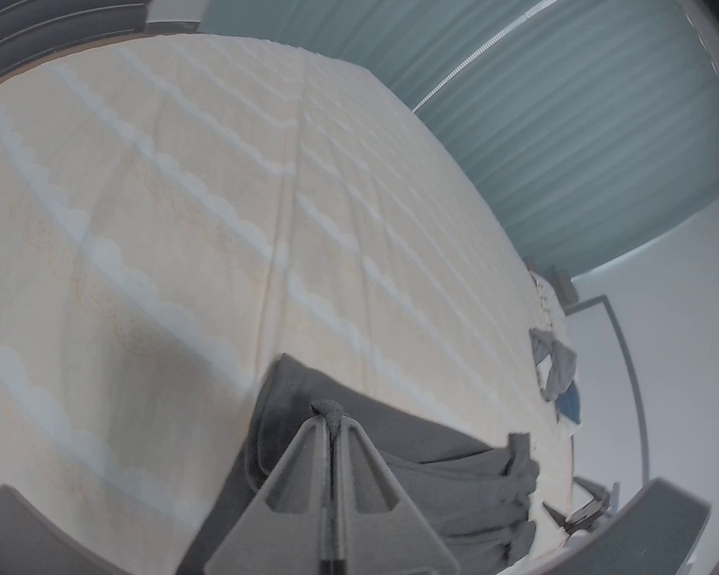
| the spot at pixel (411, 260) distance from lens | 29.2 cm |
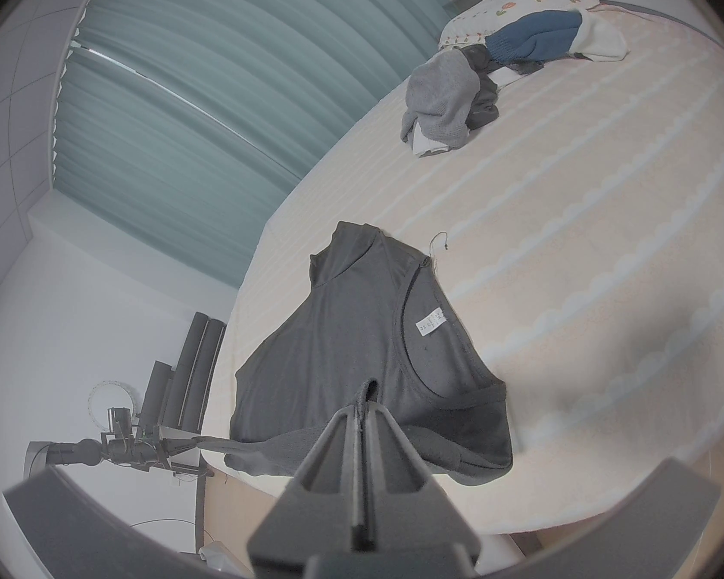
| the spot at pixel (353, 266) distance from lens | 39.5 cm |
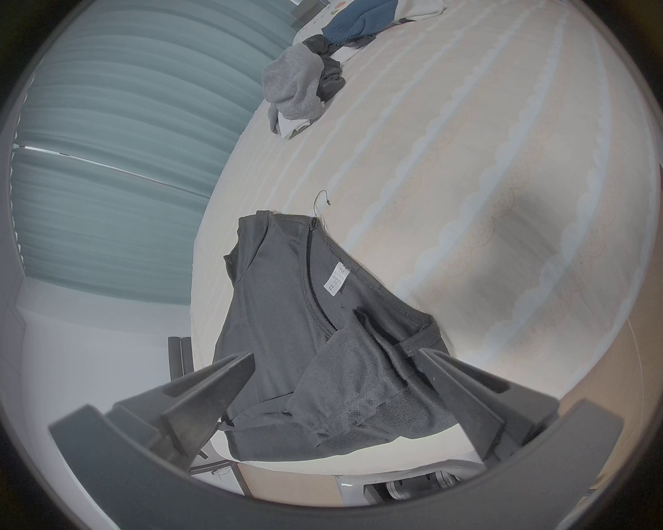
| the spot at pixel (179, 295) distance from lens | 196.7 cm |
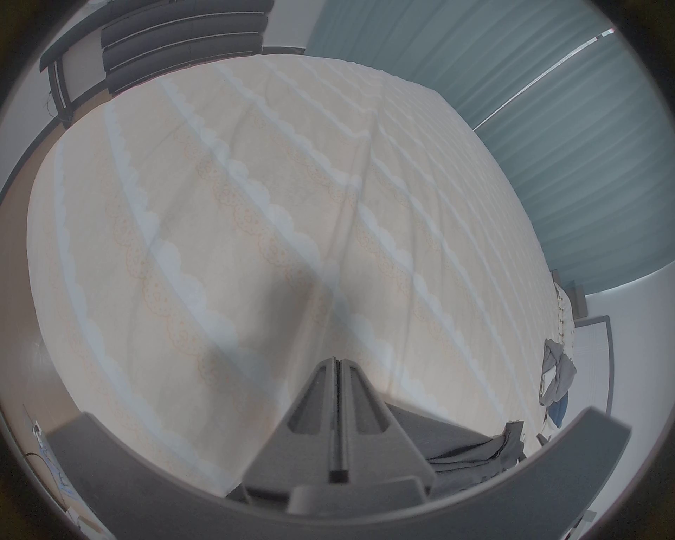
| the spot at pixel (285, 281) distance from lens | 11.8 cm |
